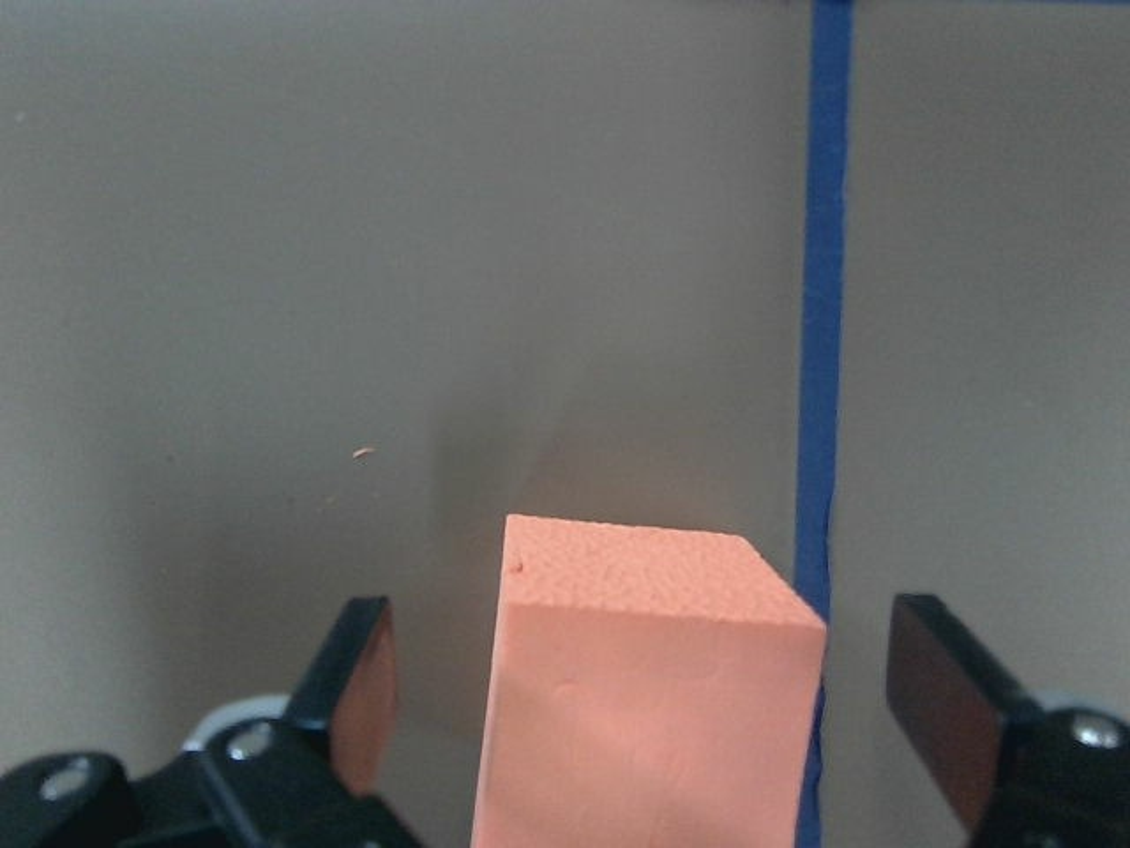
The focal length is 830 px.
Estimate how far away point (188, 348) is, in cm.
19.2
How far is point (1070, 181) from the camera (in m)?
0.20
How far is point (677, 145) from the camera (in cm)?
19.4
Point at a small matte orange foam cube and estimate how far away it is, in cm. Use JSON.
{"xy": [657, 666], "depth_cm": 14.8}
